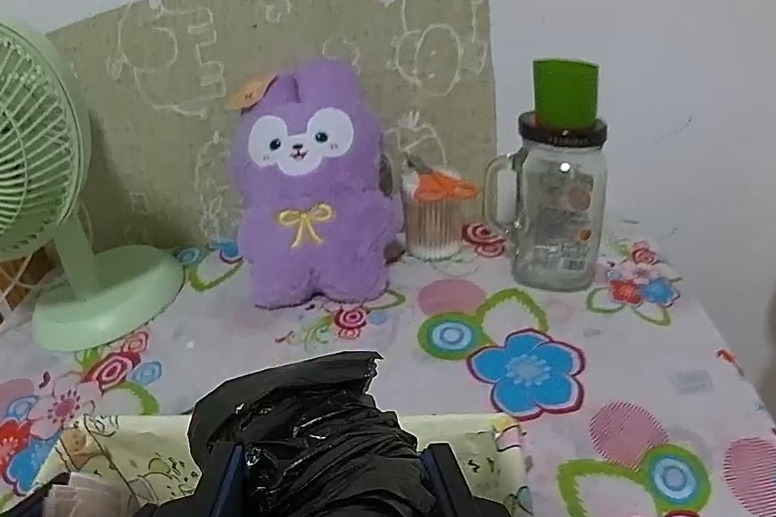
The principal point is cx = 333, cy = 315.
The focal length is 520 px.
Q: Taking the camera as the origin, where is the purple plush? Express it as x, y, z in cm along x right, y down, z forward.
A: -1.0, -8.2, 40.2
Q: Tell me the x, y and z of the black plastic bag roll as seen from the camera, in cm, with x right, y down, z forward.
A: 0.1, 3.2, 8.9
